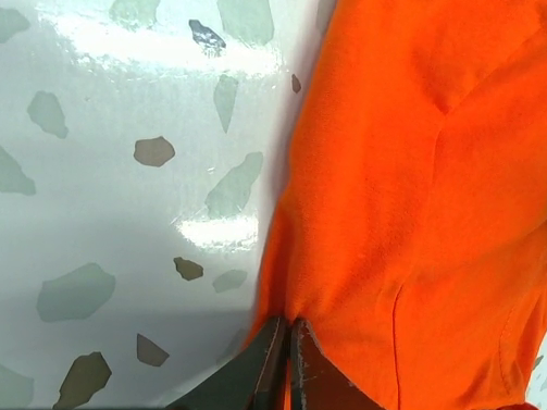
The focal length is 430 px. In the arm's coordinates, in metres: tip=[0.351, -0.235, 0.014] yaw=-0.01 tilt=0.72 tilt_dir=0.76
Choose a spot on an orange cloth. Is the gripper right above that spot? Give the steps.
Orange cloth: pixel (421, 246)
Spot straight below the gripper: (279, 318)
Offset right in the picture ≈ 0.054 m
Offset up in the picture ≈ 0.023 m
Picture right, in the arm's axes = (cos(yaw), sin(yaw)) = (cos(-0.01), sin(-0.01)) = (1.000, -0.010)
Picture up, in the arm's axes = (-sin(yaw), cos(yaw)) = (0.010, 1.000)
Move = offset right × picture right + offset up × picture up = 0.054 × (1.000, -0.010) + 0.023 × (0.010, 1.000) = (0.054, 0.022) m
Target = tip + move = (0.351, -0.235) + (0.054, 0.022) = (0.405, -0.213) m
Length of the move = √(0.054² + 0.022²) = 0.058 m
Lined up (within 0.02 m)? 0.058 ≥ 0.02, so no
